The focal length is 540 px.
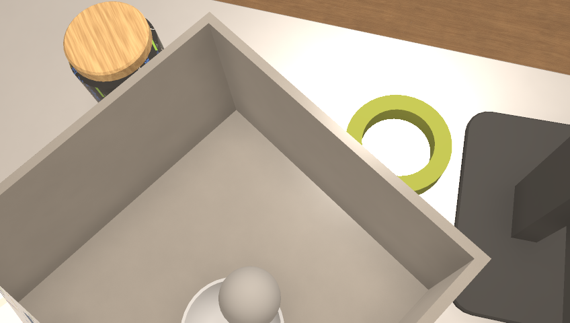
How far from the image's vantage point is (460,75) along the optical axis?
24.27 inches

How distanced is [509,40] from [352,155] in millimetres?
1379

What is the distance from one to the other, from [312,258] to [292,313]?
5.8 cm

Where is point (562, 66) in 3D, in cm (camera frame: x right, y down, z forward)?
(80.5, -27.4, 155.8)

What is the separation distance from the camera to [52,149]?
16.69 inches

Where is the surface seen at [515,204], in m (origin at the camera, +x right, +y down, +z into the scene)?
(0.234, 0.043, 0.544)

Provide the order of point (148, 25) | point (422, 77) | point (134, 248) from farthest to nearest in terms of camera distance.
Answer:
1. point (422, 77)
2. point (134, 248)
3. point (148, 25)

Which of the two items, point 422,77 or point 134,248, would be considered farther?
point 422,77

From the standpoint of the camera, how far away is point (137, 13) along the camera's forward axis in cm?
49.6

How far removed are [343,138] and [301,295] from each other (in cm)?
19.8

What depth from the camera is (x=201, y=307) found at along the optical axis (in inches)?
20.65

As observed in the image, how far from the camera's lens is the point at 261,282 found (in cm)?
47.1

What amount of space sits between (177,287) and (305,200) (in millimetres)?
159

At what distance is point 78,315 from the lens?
0.542 metres

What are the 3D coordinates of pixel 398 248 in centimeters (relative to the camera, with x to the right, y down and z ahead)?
(10.8, 8.2, 50.6)

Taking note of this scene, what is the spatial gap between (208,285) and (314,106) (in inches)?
8.39

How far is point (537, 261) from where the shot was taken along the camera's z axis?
528mm

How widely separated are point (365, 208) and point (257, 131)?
17.0 centimetres

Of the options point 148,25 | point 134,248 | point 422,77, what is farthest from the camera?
point 422,77

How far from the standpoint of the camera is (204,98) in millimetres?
541

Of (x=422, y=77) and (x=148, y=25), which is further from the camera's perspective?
(x=422, y=77)

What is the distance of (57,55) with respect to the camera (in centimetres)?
65.7
